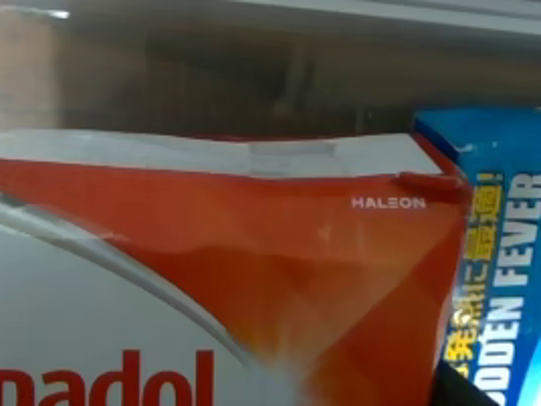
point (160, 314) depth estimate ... 7 cm
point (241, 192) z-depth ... 7 cm
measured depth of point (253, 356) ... 8 cm
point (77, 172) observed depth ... 7 cm
